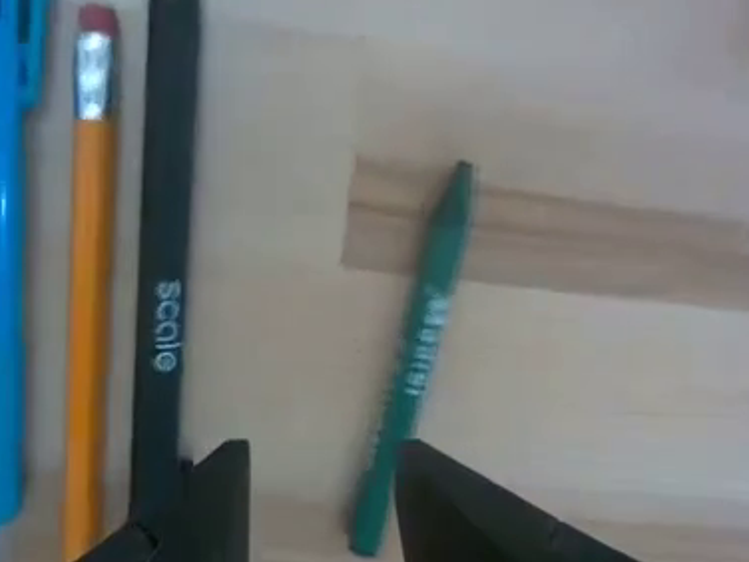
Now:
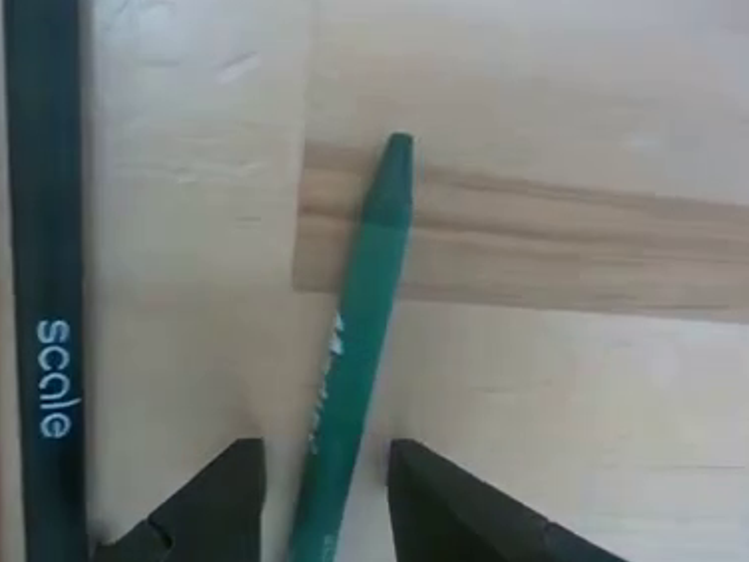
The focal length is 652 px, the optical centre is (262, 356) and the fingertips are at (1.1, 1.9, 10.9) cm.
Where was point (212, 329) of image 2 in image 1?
[284, 295]
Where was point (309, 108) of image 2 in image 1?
[359, 129]
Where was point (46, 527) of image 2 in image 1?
[149, 443]
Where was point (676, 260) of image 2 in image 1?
[629, 254]
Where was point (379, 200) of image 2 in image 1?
[447, 209]
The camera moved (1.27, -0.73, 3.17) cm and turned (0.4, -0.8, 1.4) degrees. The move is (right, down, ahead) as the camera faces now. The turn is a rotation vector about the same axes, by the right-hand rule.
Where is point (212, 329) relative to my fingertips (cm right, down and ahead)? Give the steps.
In image 1: (284, 295)
Lens distortion: small
Without the rotation = (284, 295) rotated by (-0.4, 0.8, -1.4) degrees = (292, 299)
Disparity in x = 292 - 212 = 80 px
Pixels from centre = 292 - 262 = 30 px
Depth = (focal length * move right - pixels from centre * move ahead) / disparity = (652 * 1.27 - 30 * 3.17) / 80 = (828.04 - 95.1) / 80 = 732.94 / 80 = 9.2 cm
Right of the camera = (x - centre x) * depth / focal length = (212 - 262) * 9.2 / 652 = -0.7 cm
Down from the camera = (y - centre y) * depth / focal length = (329 - 356) * 9.2 / 652 = -0.4 cm
Offset = (right, down, depth) - fingertips = (-0.7, -0.4, 9.2) - (1.1, 1.9, 10.9) = (-1.8, -2.3, -1.7) cm
Between the fingers? no
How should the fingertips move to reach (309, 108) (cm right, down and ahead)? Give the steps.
In image 1: (359, 129)
Lens distortion: small
Without the rotation = (359, 129) rotated by (-0.4, 0.8, -1.4) degrees = (363, 131)
Disparity in x = 363 - 309 = 54 px
Pixels from centre = 363 - 262 = 101 px
Depth = (focal length * move right - pixels from centre * move ahead) / disparity = (652 * 1.27 - 101 * 3.17) / 54 = (828.04 - 320.17) / 54 = 507.87 / 54 = 9.4 cm
Right of the camera = (x - centre x) * depth / focal length = (309 - 262) * 9.4 / 652 = 0.7 cm
Down from the camera = (y - centre y) * depth / focal length = (108 - 356) * 9.4 / 652 = -3.6 cm
Offset = (right, down, depth) - fingertips = (0.7, -3.6, 9.4) - (1.1, 1.9, 10.9) = (-0.4, -5.5, -1.5) cm
Between the fingers? no
